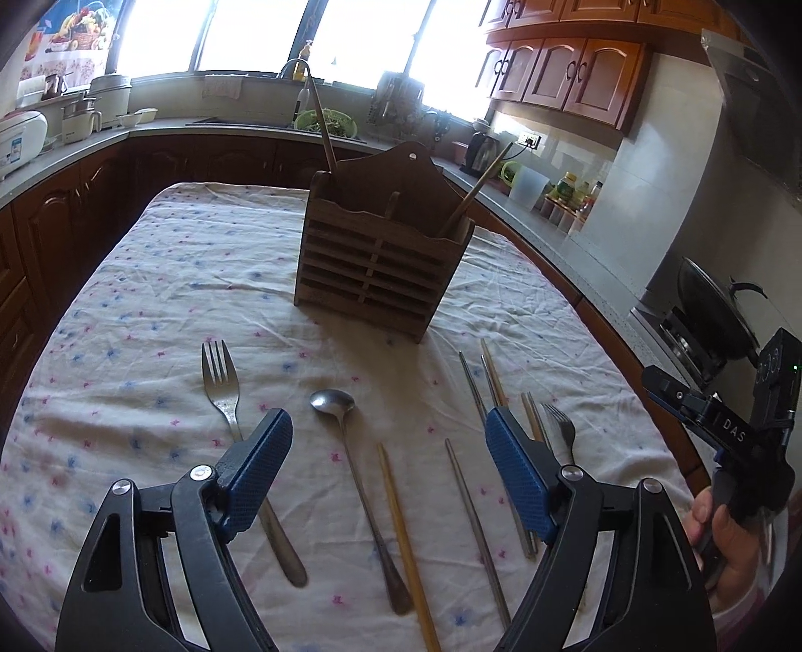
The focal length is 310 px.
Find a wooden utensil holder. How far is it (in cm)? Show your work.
Pixel: (371, 261)
Endpoints: (306, 208), (462, 256)
Apparent size = sqrt((462 - 306)^2 + (256 - 208)^2) = 163 px
Actual size ≈ 14.4 cm
Depth = focal length * actual size / apparent size = 310 * 14.4 / 163 = 27.4 cm
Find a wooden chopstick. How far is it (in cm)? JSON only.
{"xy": [416, 587], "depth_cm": 14.2}
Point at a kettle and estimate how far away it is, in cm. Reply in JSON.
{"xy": [482, 148], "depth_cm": 122.9}
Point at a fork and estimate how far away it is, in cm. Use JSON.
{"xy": [221, 383], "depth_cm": 21.4}
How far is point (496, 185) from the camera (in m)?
1.290
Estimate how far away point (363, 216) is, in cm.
25.1
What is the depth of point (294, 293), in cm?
32.8
